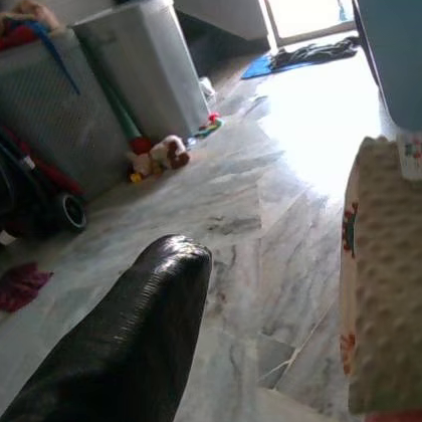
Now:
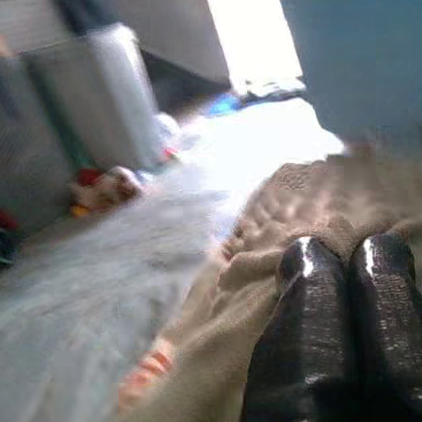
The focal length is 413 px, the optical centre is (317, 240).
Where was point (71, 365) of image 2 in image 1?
hidden
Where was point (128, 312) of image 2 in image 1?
hidden
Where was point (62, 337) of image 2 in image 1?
hidden
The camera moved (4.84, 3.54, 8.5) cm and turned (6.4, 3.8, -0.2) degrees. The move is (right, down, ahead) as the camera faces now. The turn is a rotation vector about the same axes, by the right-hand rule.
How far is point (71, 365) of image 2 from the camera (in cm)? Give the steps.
In image 1: hidden, so can't triangulate
Depth ~ 88.3 cm
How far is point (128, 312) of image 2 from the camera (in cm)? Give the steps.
In image 1: hidden, so can't triangulate
Depth ~ 98.4 cm
